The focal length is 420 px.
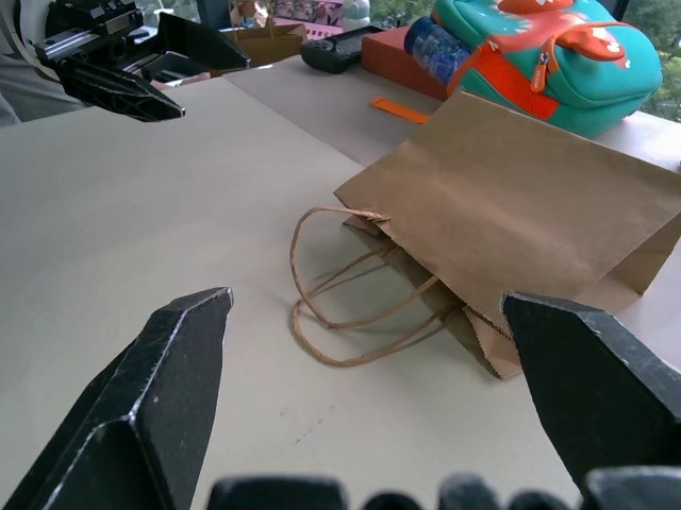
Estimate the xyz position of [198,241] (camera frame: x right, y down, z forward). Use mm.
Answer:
(-120, -13, 363)

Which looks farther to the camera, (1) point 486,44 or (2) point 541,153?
(1) point 486,44

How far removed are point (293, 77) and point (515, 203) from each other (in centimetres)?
47.9

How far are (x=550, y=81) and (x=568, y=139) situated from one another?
13.7cm

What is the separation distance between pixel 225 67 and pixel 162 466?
0.276m

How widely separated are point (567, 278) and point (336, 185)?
0.787 feet

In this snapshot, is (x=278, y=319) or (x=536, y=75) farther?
(x=536, y=75)

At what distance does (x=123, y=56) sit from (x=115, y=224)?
173 millimetres

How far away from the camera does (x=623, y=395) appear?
0.065 meters

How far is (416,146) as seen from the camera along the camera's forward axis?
356mm

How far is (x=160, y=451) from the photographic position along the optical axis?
6.3 centimetres

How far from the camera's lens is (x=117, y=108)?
257 mm

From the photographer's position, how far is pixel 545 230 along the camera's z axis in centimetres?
26.3

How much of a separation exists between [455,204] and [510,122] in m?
0.086

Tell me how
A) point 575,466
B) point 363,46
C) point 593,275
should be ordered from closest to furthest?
point 575,466 < point 593,275 < point 363,46

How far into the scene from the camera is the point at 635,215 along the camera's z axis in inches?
9.71

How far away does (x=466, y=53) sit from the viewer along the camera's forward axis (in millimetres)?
443

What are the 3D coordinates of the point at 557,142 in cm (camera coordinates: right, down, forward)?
(15.9, -8.2, 29.6)

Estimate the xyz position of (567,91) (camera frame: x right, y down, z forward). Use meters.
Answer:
(0.221, -0.158, 0.391)

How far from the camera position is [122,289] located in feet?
1.061

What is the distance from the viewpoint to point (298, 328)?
0.289m

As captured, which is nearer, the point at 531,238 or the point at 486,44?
the point at 531,238

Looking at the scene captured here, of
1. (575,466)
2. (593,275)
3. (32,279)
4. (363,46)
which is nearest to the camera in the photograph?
(575,466)
